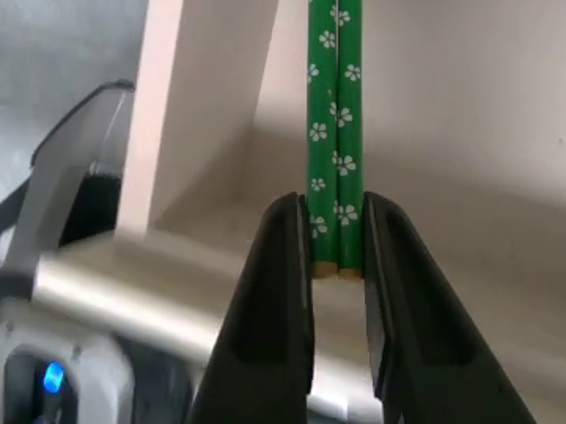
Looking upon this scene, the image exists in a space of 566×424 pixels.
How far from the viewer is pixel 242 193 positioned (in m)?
0.39

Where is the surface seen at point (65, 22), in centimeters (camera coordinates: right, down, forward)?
(-33.9, -29.5, 81.1)

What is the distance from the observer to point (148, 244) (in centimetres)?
27.9

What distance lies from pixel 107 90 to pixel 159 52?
342mm

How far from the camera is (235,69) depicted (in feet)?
1.09

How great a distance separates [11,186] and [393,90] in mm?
765

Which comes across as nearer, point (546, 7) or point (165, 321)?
point (165, 321)

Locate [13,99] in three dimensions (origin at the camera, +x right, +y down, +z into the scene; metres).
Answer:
(-0.445, -0.186, 0.860)

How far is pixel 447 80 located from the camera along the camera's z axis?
1.133ft

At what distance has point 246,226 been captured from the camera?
33.9 centimetres

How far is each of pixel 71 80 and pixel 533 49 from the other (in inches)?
27.90

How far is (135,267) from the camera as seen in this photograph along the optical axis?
25.9 cm

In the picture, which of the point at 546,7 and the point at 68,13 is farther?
the point at 68,13

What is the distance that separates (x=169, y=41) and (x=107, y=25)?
0.60 metres

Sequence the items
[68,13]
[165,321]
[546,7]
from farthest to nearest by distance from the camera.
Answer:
1. [68,13]
2. [546,7]
3. [165,321]

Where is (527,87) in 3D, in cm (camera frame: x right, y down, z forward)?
(16.0, -8.2, 33.3)

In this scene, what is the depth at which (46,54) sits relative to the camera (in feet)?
2.72

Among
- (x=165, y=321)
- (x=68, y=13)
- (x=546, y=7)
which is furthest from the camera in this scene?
(x=68, y=13)

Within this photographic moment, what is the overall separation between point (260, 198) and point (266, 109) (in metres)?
0.07

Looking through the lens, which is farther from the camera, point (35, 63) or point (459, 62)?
point (35, 63)

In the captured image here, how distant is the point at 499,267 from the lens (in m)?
0.36

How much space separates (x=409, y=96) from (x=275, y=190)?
4.63 inches

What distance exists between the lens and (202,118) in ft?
1.01
